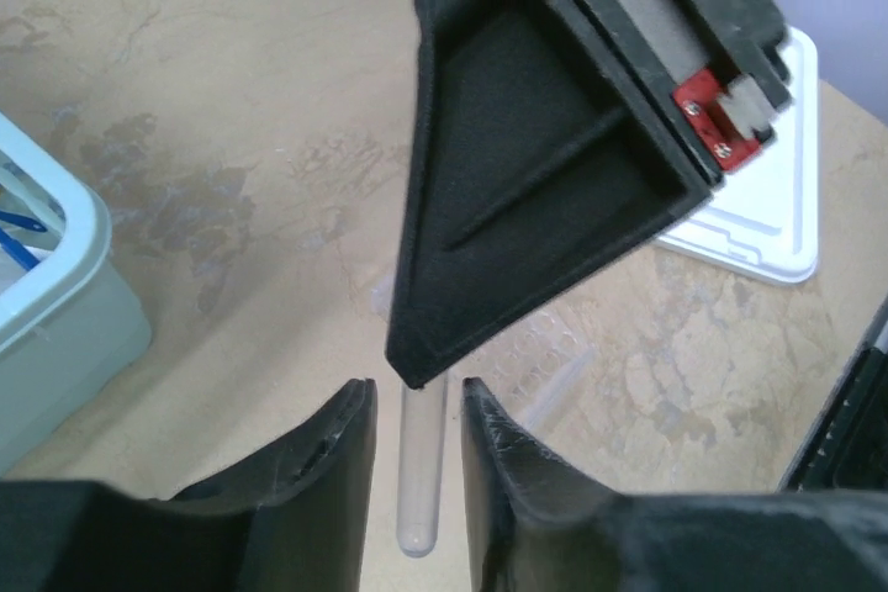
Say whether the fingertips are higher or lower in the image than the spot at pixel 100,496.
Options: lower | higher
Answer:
higher
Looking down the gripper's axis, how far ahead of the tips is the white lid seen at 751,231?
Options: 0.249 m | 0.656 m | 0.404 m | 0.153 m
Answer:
0.249 m
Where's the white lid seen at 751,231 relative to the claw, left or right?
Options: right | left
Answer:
right
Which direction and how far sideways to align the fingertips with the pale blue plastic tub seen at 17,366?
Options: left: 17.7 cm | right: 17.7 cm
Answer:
left: 17.7 cm
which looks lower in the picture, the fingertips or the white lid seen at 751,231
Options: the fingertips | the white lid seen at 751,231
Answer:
the fingertips
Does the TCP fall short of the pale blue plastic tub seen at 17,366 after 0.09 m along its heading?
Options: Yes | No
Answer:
No
